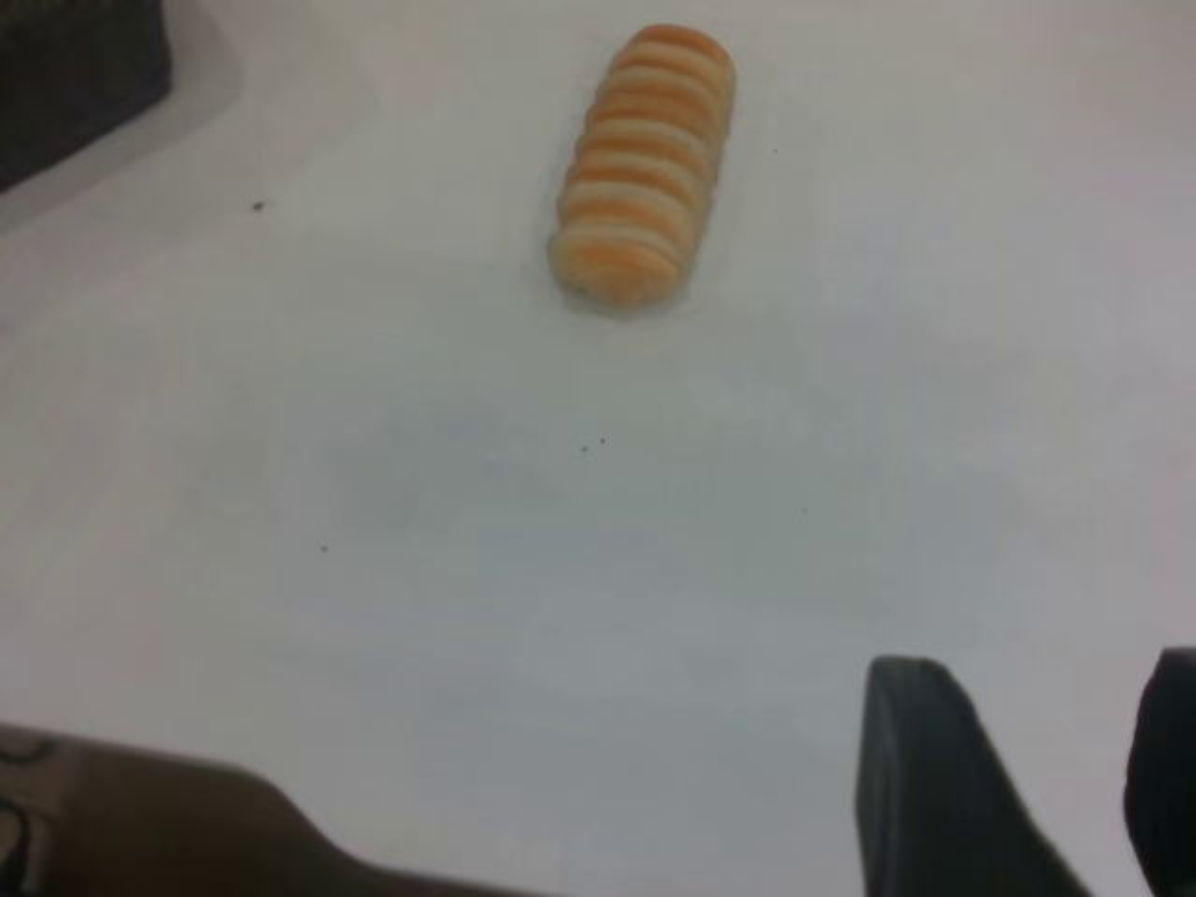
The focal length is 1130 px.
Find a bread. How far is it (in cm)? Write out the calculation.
Position in the image: (632, 210)
Edge pixels: (576, 144), (713, 186)
Size in the image = √((713 − 576)² + (186 − 144)²) = 143 px
Physical size ≈ 6.3 cm
Depth = focal length × physical size / size in the image = 1130 × 6.3 / 143 = 49.8 cm
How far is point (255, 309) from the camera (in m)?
0.50
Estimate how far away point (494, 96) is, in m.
0.55
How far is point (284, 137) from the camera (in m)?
0.54
